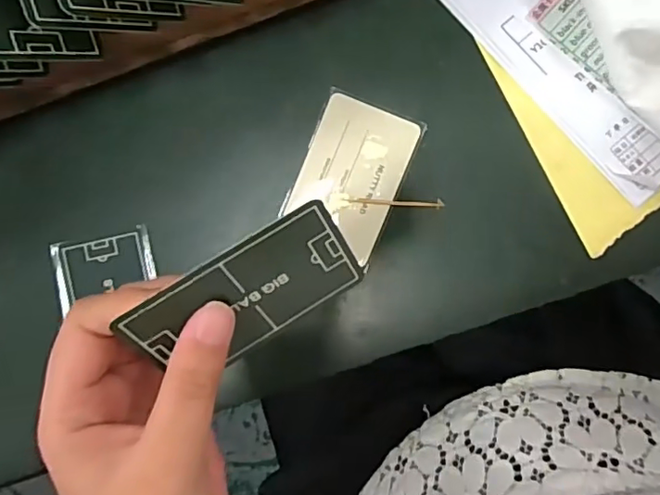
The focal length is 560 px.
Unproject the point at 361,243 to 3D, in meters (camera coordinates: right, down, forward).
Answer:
(0.018, -0.003, 0.313)

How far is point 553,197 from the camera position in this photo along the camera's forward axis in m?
0.288

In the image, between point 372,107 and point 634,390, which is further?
point 634,390

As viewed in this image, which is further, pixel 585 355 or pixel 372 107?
pixel 585 355

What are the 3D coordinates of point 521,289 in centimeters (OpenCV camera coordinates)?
(10.5, 2.3, 30.2)

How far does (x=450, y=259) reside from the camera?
0.309 metres

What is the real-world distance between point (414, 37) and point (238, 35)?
0.328 ft

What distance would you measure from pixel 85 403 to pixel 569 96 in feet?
0.846

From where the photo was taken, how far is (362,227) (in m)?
0.311

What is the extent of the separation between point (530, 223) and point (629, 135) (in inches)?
2.69

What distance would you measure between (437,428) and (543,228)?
19.0 centimetres

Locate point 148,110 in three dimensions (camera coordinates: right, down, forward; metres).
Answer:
(-0.103, -0.080, 0.330)

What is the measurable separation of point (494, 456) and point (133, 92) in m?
0.321

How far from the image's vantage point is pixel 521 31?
28.0 centimetres

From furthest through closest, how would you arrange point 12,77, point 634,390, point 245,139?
point 634,390
point 245,139
point 12,77

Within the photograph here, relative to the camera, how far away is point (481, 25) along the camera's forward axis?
0.283 meters

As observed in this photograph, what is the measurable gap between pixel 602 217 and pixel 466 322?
92mm

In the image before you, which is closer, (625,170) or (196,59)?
(625,170)

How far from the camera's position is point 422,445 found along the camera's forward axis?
1.368ft

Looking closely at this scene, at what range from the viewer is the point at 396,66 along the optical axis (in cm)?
29.8

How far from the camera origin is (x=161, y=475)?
0.212 meters

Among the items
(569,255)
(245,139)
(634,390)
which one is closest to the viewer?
(569,255)

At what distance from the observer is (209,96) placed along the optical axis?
0.322 meters
